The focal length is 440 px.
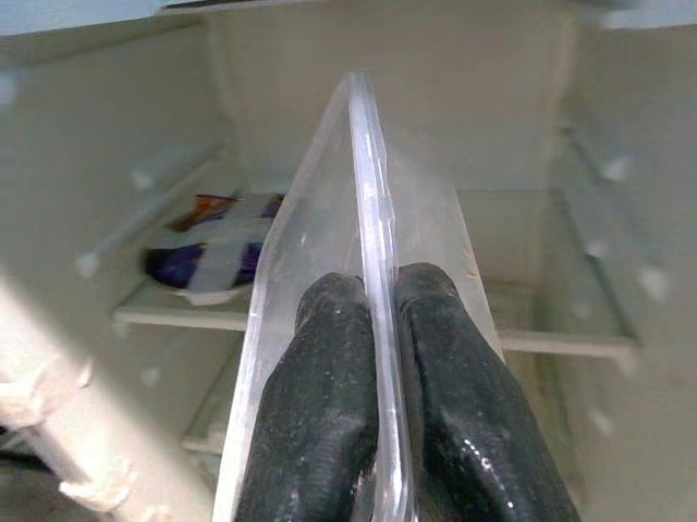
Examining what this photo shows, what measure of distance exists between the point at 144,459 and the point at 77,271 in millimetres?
190

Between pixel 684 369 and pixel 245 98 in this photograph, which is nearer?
pixel 684 369

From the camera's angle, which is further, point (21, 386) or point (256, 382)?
point (21, 386)

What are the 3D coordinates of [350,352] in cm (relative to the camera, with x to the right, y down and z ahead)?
(0.0, 1.4, 6.5)

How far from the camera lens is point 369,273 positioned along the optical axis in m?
0.090

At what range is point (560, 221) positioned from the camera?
16.75 inches

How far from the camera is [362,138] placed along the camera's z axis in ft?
0.387

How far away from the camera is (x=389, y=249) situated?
9.6 cm

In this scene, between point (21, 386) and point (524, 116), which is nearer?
point (21, 386)

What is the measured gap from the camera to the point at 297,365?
64 mm

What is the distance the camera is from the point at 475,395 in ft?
0.195

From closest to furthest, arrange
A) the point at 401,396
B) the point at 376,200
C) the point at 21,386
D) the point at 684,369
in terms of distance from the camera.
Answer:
the point at 401,396 → the point at 376,200 → the point at 684,369 → the point at 21,386

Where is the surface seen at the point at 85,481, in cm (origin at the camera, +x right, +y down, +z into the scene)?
(-21.0, 17.8, 34.6)

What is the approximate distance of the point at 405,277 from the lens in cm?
8.8

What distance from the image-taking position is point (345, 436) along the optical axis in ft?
0.184

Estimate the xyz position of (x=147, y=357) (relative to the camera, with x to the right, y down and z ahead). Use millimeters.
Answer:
(-182, 90, 394)

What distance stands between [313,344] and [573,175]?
398 millimetres

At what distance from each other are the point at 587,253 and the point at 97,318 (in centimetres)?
39.7

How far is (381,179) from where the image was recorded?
0.108 m

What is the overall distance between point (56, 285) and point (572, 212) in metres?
0.426

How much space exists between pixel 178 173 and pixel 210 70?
12.8cm

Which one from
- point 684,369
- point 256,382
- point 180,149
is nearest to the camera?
point 256,382

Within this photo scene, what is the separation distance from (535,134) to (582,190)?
3.48 inches
